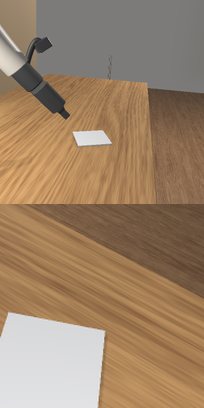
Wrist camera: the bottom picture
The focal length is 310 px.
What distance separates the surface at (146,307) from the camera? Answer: 315 millimeters
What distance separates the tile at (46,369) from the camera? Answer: 246 millimeters
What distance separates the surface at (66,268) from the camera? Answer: 326 millimeters
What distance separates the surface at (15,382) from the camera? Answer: 233 millimeters
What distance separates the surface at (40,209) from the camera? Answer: 1743 millimeters
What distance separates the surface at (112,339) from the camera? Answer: 283 millimeters
